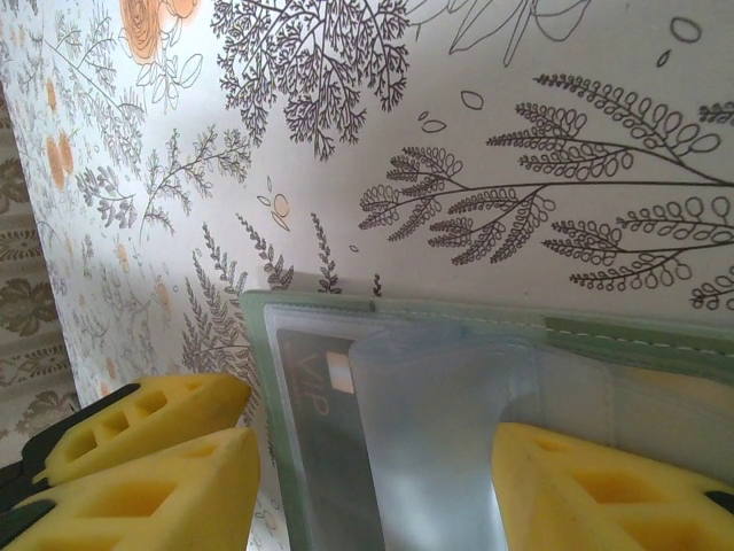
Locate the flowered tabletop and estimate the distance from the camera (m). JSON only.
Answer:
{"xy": [344, 138], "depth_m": 0.114}

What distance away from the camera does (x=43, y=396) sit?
53.7cm

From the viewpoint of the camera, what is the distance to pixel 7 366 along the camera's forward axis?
1.673 feet

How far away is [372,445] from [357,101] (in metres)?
0.09

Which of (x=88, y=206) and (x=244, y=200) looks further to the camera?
(x=88, y=206)

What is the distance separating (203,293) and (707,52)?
0.18 m

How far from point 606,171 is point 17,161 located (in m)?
0.61

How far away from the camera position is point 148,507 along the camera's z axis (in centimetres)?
7.3

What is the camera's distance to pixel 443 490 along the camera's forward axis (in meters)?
0.11

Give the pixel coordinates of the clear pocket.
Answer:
[436, 402]

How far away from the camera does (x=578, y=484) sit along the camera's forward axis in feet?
0.22

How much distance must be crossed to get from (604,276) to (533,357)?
0.069 ft

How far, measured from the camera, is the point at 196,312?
8.09 inches

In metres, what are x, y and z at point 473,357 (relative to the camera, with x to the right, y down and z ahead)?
(0.022, 0.018, 0.096)

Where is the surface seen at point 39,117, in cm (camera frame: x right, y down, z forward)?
(-25.5, -12.1, 34.1)

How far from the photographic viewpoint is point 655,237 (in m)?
0.07

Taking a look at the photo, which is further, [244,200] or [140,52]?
[140,52]

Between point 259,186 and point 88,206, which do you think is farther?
point 88,206

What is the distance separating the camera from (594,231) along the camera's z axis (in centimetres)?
7.6
